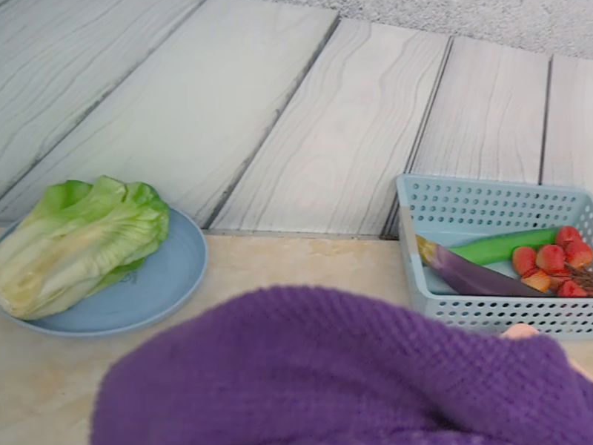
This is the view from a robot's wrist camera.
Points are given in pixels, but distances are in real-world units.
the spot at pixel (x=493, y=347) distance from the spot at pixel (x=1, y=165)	614 mm
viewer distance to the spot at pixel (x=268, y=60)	567 mm
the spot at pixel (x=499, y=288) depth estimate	547 mm
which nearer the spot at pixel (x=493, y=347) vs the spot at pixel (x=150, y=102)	The spot at pixel (x=493, y=347)
